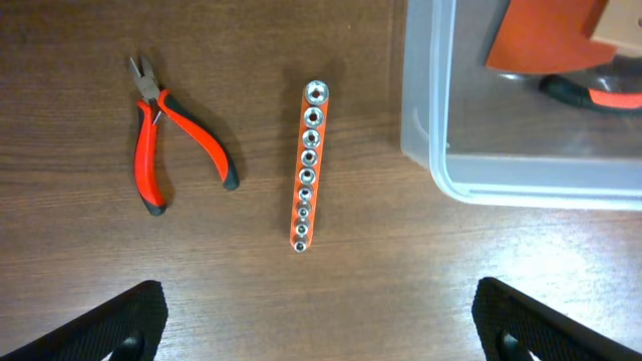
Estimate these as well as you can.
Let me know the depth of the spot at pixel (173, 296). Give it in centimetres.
26.0

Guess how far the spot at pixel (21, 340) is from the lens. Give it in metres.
0.262

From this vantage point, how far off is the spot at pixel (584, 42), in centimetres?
21.1

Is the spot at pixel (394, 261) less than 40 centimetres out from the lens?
Yes

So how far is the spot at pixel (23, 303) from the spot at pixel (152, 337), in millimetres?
261

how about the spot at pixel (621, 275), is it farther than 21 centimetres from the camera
Yes

